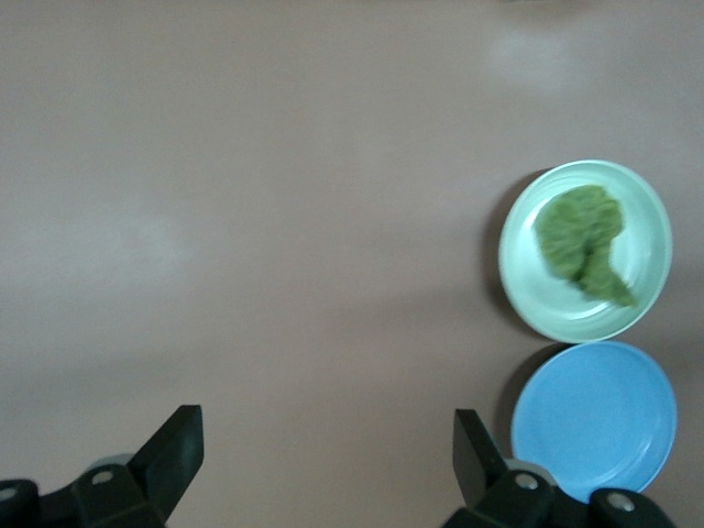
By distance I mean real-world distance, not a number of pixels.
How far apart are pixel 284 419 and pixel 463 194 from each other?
31.4cm

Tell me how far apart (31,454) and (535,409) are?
0.54m

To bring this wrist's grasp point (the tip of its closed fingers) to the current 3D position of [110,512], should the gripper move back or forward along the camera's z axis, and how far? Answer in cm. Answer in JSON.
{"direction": "back", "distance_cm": 7.3}

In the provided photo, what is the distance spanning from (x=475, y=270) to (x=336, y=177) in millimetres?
184

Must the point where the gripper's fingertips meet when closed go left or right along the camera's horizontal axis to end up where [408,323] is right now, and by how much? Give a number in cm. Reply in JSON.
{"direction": "right", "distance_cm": 6.9}

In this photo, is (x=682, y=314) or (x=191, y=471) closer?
(x=191, y=471)

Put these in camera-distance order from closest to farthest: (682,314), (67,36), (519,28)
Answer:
(67,36) → (519,28) → (682,314)

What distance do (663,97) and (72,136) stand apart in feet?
2.10

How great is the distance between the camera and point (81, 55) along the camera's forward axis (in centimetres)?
41.1

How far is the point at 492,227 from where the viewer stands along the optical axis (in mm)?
473

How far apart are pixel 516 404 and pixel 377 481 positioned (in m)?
0.18

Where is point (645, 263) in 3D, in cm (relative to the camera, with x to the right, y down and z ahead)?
(32.5, -0.6, 47.4)

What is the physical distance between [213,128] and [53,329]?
26.0 cm

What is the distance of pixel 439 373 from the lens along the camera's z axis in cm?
47.9

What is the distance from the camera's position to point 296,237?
44.9 centimetres

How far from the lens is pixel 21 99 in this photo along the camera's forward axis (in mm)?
408

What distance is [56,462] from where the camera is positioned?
17.21 inches

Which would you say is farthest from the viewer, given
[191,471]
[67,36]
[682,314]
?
[682,314]

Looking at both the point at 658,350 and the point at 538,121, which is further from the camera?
the point at 658,350

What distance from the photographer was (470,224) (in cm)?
46.9

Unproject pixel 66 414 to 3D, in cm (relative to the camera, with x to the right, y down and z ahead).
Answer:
(-29.7, 15.0, 43.4)

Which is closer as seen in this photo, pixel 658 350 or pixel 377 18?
pixel 377 18

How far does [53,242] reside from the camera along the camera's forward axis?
42.1 centimetres

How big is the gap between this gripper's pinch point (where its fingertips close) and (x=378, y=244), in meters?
0.31

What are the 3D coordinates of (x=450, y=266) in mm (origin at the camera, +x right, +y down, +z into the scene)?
(105, -2, 471)

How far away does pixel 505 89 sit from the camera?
462 mm

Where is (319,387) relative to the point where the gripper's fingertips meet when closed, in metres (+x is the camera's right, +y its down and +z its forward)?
(-0.029, 0.067, 0.300)
